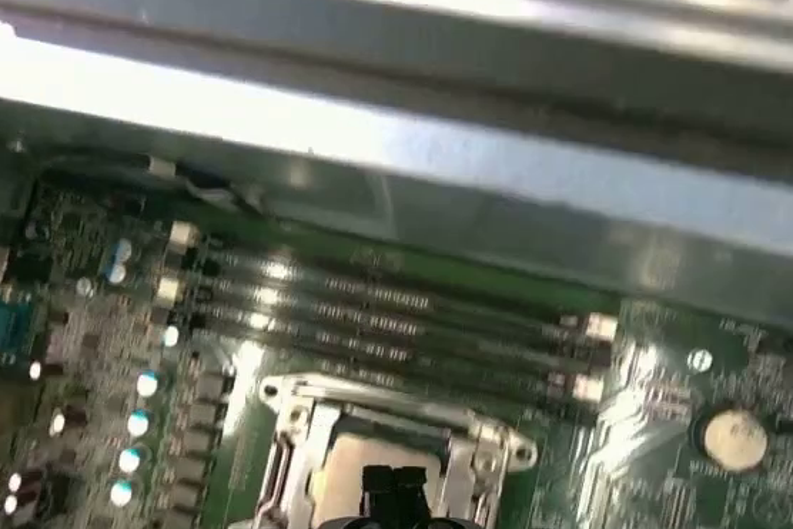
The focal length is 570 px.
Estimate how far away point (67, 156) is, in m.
0.16
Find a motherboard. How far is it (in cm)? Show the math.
Position in the image: (221, 358)
Edges: (39, 392), (792, 392)
Size in the image = 792 - 39 = 753 px
True size ≈ 27.6 cm
Depth = focal length * true size / size in the image = 570 * 27.6 / 753 = 20.9 cm
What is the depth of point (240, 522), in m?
0.21
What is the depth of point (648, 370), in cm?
19.8
